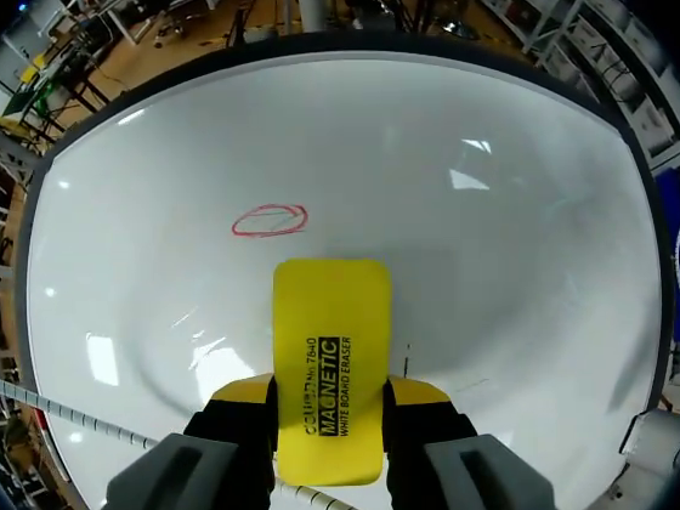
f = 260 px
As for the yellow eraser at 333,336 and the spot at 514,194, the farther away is the spot at 514,194.
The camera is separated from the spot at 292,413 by 0.082 m.
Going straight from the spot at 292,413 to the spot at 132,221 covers 0.173 m.
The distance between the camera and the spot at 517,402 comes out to 0.120 m.
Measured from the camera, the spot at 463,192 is 0.145 m away.
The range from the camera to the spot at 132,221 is 0.145 m.
